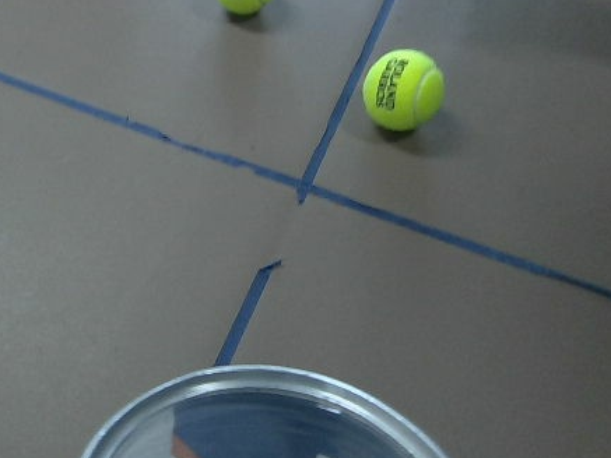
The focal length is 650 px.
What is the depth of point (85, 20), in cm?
71.1
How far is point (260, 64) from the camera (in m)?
0.663
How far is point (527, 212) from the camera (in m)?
0.542
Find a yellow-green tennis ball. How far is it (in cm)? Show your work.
Location: (403, 88)
Endpoints: (362, 90), (443, 90)
Size in pixels = 443 − 362 = 81 px
True size ≈ 6.9 cm
Depth = focal length × true size ÷ size in pixels = 650 × 6.9 ÷ 81 = 55.4 cm
